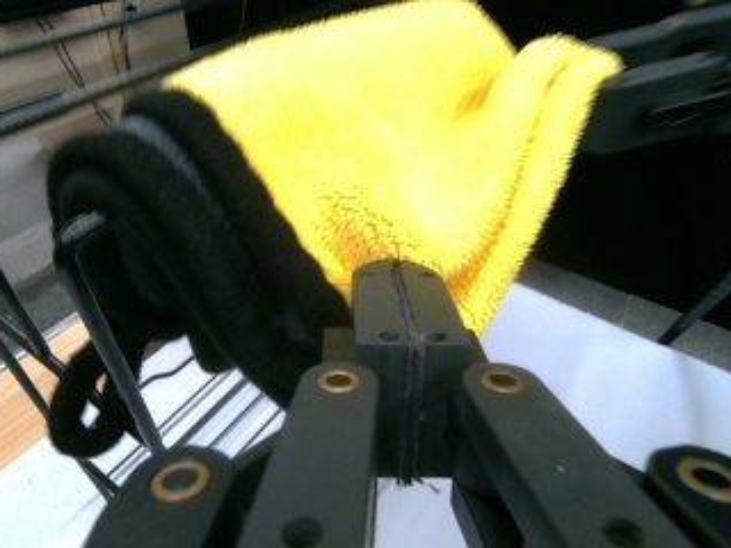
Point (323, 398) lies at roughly 6 centimetres from the camera.
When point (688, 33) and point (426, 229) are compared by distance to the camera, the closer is point (426, 229).
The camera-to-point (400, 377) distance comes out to 8 centimetres.
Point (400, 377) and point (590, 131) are 12 centimetres apart.
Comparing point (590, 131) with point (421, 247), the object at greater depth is point (590, 131).
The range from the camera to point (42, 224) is 146 centimetres.
